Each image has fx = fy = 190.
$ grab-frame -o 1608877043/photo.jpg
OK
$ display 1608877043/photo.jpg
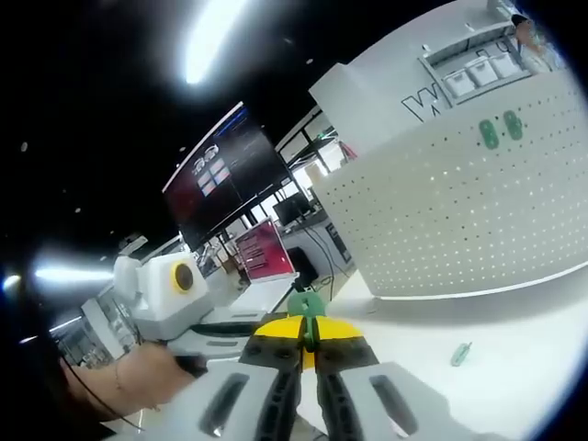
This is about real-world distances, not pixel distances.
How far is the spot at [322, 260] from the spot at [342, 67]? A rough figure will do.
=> about 2.9 m
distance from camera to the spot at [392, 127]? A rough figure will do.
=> about 2.2 m
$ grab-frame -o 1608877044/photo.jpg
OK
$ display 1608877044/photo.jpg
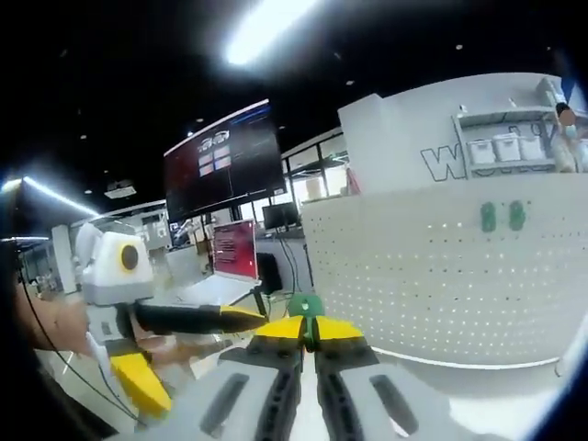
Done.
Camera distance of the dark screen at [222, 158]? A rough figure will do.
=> about 0.6 m
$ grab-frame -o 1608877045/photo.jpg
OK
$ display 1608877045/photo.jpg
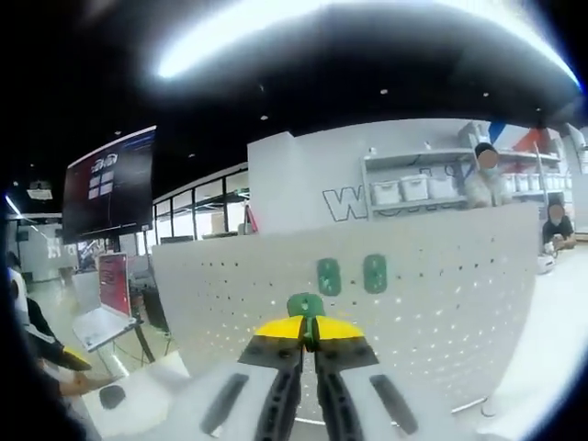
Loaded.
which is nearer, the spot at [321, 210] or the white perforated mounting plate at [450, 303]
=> the white perforated mounting plate at [450, 303]
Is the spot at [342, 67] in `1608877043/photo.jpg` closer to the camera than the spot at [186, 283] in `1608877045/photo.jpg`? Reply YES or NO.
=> NO
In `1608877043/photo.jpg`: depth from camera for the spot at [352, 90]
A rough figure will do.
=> about 2.2 m
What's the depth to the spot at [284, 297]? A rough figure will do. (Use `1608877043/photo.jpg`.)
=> about 0.6 m
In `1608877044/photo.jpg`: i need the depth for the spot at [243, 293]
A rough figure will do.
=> about 0.6 m
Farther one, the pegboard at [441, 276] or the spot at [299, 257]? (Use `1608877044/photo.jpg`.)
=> the spot at [299, 257]
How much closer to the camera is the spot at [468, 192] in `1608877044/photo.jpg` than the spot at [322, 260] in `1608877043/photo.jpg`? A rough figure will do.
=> 2.4 m
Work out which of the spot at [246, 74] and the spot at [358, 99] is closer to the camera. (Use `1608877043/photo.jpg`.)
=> the spot at [246, 74]
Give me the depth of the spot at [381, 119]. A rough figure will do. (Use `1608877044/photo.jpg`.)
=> about 2.3 m
